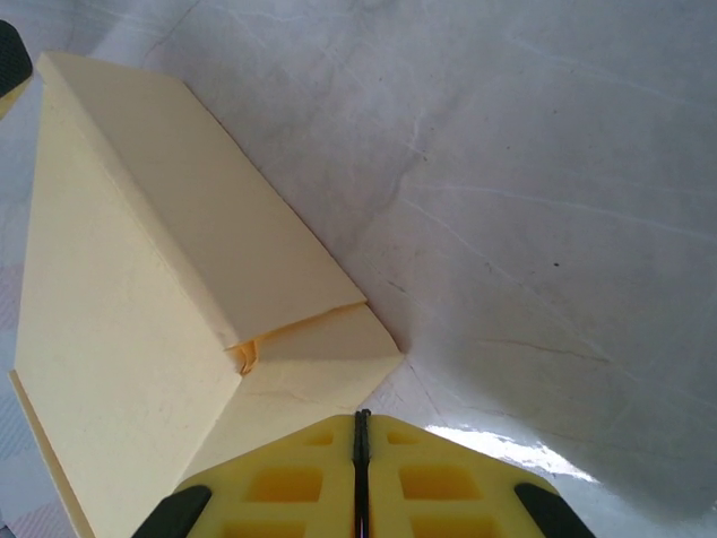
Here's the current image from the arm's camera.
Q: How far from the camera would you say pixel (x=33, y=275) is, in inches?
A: Pixel (x=33, y=275) sits about 6.0 in away.
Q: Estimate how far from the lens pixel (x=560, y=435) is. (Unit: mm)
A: Roughly 91 mm.
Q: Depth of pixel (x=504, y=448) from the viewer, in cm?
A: Looks like 9.9 cm.
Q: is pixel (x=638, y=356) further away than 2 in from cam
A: Yes
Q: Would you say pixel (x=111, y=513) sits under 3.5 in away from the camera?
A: No
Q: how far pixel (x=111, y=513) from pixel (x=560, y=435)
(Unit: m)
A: approx 0.142 m
